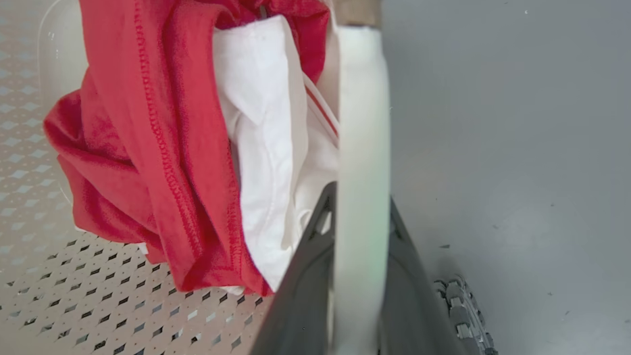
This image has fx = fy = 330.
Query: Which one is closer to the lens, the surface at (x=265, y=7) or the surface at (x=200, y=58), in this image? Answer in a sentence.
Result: Depth-wise, of the surface at (x=265, y=7) and the surface at (x=200, y=58), the nearer is the surface at (x=200, y=58).
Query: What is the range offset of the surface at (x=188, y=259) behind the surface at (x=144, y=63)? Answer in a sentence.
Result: The depth offset of the surface at (x=188, y=259) relative to the surface at (x=144, y=63) is 2.4 centimeters.
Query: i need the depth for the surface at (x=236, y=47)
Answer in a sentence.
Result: The distance from the camera to the surface at (x=236, y=47) is 15.6 centimeters.
